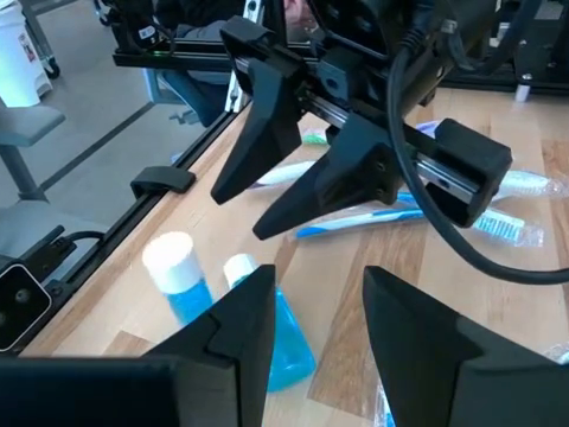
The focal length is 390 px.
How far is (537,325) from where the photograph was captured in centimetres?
22.9

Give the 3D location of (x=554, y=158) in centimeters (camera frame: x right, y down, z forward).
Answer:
(24.4, -5.0, 34.5)

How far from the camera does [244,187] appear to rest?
22.0cm

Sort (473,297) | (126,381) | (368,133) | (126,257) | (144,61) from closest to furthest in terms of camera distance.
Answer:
(126,381), (368,133), (473,297), (126,257), (144,61)

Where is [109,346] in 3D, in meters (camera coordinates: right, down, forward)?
(-0.113, 0.086, 0.245)

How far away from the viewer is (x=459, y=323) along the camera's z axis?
0.070 m

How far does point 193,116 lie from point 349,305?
125.4 cm

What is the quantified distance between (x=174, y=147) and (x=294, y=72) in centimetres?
192.3

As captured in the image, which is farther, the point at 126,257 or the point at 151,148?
the point at 151,148

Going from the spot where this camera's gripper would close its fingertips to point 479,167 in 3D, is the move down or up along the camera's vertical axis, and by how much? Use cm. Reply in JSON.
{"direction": "up", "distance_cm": 3.8}

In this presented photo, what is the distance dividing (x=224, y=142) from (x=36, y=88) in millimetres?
2814

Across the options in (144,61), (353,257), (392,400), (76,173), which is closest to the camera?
(392,400)

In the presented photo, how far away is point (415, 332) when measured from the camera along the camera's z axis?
0.071 meters

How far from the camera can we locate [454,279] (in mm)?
259

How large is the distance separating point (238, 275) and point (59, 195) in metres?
1.878

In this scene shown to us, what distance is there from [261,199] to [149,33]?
423 millimetres

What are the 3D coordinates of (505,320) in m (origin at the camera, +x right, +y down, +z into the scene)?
(0.135, 0.066, 0.233)

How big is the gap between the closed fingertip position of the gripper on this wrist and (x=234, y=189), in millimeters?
115

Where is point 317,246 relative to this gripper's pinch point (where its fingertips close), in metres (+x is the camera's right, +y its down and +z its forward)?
(0.015, 0.006, 0.185)

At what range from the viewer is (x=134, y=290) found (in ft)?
0.912

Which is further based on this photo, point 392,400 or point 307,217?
point 307,217

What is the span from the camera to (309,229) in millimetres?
296

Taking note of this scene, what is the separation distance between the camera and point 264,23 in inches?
19.46

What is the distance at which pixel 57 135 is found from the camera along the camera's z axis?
2.250 meters

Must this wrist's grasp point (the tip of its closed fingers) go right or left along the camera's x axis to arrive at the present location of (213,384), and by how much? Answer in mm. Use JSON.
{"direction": "left", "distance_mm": 19}

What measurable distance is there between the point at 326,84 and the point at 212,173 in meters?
0.200

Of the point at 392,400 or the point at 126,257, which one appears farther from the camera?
the point at 126,257
